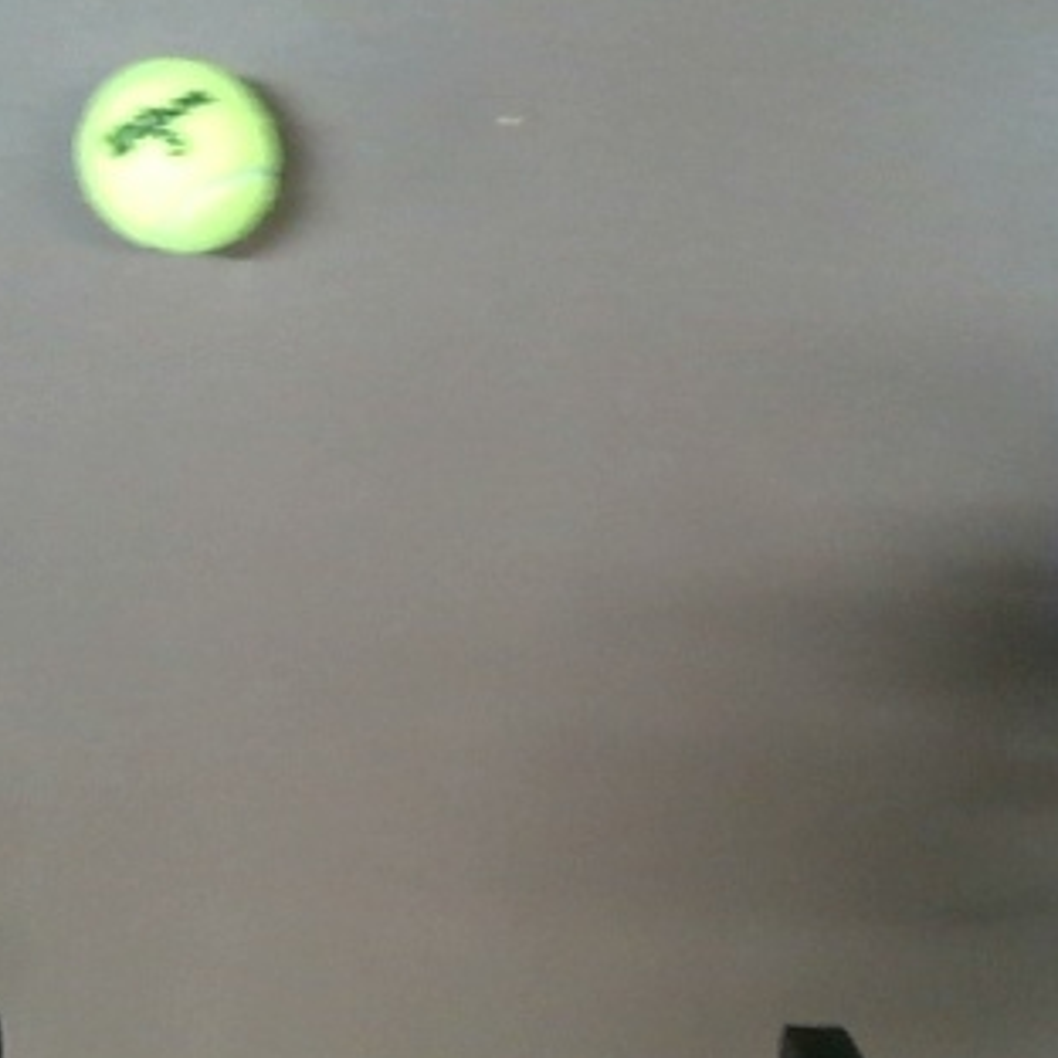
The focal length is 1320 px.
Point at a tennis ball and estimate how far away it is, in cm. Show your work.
Location: (174, 147)
Edge pixels: (76, 155), (279, 155)
Size in the image = 279 − 76 = 203 px
Actual size ≈ 7.2 cm
Depth = focal length × actual size / size in the image = 1320 × 7.2 / 203 = 46.8 cm
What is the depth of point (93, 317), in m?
0.53
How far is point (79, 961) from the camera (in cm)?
62.4
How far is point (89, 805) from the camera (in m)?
0.60
